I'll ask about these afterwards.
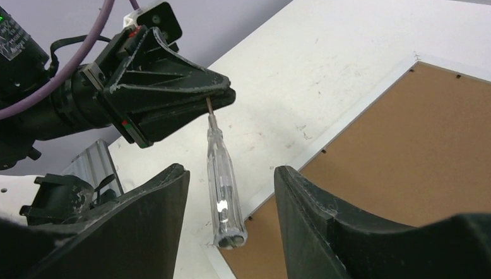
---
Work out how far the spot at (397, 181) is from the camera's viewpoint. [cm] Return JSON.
{"value_cm": 33}
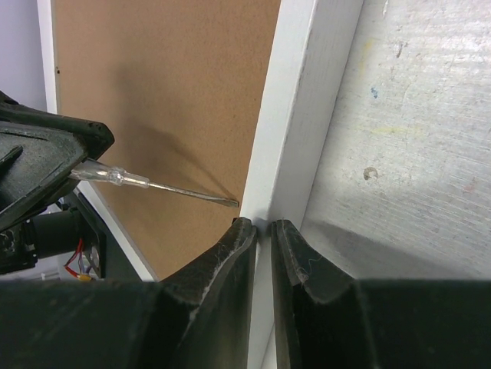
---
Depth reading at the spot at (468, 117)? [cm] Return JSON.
{"value_cm": 10}
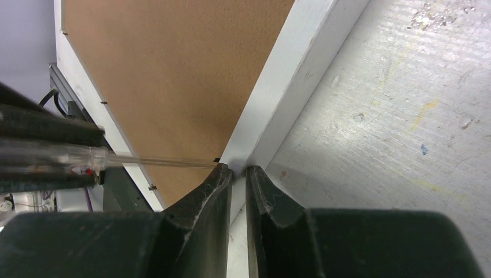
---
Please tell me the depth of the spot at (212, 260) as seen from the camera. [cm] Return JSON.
{"value_cm": 7}
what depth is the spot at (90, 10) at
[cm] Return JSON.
{"value_cm": 30}
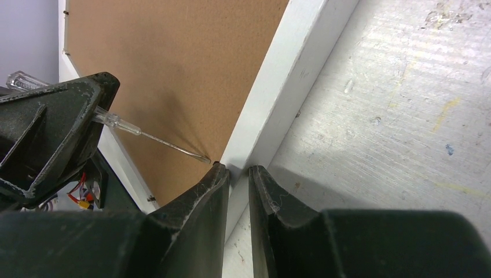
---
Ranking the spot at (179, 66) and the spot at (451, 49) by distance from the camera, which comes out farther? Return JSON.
{"value": "spot at (179, 66)"}
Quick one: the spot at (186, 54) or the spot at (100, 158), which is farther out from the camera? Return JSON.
{"value": "spot at (100, 158)"}
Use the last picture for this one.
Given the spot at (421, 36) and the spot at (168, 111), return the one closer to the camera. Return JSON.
{"value": "spot at (421, 36)"}
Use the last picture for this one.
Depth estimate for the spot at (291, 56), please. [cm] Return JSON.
{"value_cm": 11}
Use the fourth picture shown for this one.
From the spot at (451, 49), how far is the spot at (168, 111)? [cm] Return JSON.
{"value_cm": 18}
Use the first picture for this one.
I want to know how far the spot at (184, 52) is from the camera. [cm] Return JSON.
{"value_cm": 69}
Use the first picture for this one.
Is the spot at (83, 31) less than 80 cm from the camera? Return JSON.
{"value": true}
